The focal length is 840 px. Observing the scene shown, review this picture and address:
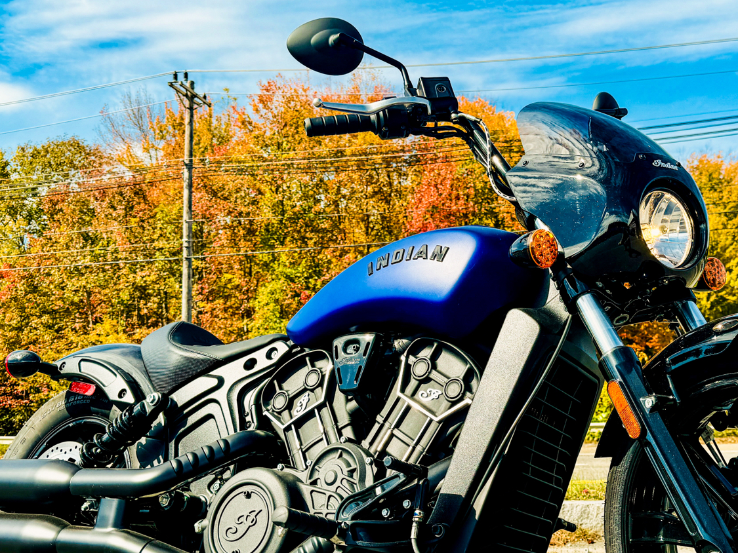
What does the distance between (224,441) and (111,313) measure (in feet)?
94.8

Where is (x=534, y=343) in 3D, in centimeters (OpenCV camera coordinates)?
(47, 19, 236)

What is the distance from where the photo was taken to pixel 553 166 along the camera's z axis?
2446mm

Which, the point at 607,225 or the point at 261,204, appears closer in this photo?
the point at 607,225

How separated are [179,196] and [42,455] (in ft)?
88.0

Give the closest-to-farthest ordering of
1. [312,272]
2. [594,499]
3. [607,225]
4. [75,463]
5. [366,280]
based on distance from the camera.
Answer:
[607,225]
[366,280]
[75,463]
[594,499]
[312,272]

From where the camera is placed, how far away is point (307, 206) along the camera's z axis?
992 inches

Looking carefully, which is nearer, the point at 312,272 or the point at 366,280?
the point at 366,280

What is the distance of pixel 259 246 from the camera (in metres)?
26.1

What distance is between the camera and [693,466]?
220 cm

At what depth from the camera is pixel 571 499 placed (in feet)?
19.8

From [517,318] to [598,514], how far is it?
11.5 ft

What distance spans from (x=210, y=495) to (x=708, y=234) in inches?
72.6

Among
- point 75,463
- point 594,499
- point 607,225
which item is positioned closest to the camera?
point 607,225

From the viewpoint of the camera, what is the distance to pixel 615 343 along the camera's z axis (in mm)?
2195

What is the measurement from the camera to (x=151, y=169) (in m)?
30.1

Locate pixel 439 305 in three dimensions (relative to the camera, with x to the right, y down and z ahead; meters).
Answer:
(0.21, 0.09, 2.52)

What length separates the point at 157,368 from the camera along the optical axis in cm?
332

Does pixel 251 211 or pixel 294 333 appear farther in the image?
pixel 251 211

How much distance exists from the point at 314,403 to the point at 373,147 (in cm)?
2211

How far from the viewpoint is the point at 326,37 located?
2.64 metres

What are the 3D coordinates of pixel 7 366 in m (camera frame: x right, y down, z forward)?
(-1.47, 0.38, 3.62)

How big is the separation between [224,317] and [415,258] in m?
24.3
